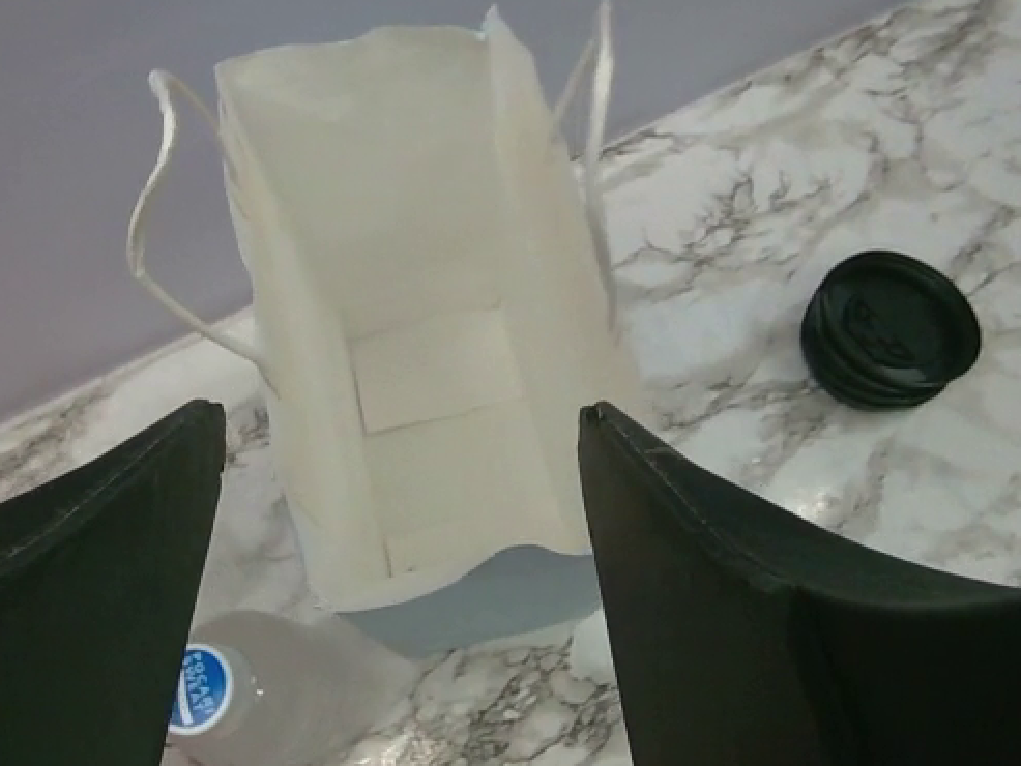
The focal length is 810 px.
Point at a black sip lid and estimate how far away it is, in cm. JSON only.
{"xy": [891, 330], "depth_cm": 48.8}
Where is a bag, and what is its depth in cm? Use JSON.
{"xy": [425, 257], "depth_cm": 48.4}
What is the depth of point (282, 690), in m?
0.312
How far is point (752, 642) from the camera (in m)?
0.067
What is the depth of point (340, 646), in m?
0.469
